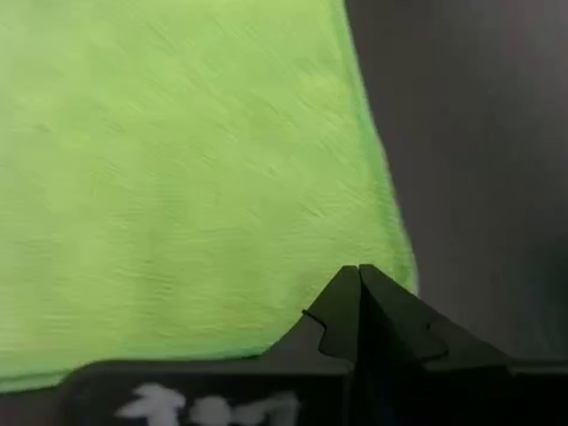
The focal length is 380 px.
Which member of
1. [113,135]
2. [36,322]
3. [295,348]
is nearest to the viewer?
[295,348]

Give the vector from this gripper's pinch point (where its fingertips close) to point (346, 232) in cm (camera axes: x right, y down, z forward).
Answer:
(0.0, -1.3, 2.3)

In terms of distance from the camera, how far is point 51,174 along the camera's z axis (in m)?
0.146

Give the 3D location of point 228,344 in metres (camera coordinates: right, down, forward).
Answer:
(-0.016, 0.040, 0.120)

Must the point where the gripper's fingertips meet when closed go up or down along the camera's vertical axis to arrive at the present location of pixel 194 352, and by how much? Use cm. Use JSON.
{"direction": "down", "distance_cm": 2.3}

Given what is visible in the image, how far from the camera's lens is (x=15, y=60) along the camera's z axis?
0.545 feet

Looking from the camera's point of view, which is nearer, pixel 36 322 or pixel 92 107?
pixel 36 322

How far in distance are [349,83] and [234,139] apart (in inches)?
2.06

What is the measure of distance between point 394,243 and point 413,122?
53 millimetres

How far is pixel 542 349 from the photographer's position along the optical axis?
0.375 feet

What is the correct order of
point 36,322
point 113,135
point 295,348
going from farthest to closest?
point 113,135 → point 36,322 → point 295,348

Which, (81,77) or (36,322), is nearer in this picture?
(36,322)

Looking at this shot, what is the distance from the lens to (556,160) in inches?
5.51

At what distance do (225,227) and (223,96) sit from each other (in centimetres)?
5.5

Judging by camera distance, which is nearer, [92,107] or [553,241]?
[553,241]

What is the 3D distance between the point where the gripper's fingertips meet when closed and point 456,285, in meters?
0.040

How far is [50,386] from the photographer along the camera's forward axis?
0.393ft

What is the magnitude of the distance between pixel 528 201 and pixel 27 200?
0.587ft

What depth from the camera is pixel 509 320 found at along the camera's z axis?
0.118 meters

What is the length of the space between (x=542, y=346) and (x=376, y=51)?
0.130m

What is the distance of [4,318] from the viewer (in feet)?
0.416

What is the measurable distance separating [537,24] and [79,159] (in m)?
0.204

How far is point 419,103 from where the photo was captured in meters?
0.153

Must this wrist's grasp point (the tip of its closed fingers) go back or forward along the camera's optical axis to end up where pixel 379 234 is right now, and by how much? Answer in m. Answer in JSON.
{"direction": "forward", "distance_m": 0.022}

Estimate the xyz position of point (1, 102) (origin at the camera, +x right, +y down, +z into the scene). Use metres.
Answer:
(-0.108, -0.043, 0.159)

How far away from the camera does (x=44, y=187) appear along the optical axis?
5.67 inches

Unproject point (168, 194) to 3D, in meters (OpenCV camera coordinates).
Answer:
(-0.040, -0.006, 0.141)
